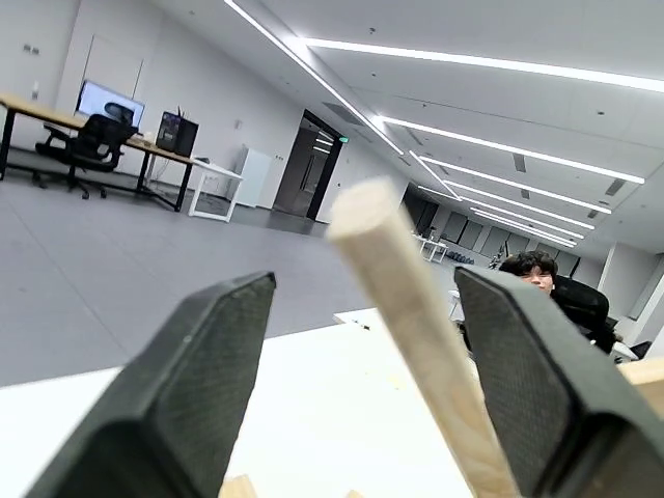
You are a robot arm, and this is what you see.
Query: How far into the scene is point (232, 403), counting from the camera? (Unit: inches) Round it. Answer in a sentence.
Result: Point (232, 403) has a depth from the camera of 3 inches.
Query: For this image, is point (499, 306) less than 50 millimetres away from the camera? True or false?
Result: False.
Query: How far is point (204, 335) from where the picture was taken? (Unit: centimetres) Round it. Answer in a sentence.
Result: Along the camera's viewing axis, point (204, 335) is 6 centimetres out.
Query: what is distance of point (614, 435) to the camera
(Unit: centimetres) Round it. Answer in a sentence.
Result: From the viewpoint of this photo, point (614, 435) is 5 centimetres away.
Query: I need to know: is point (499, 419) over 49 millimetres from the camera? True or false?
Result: True.
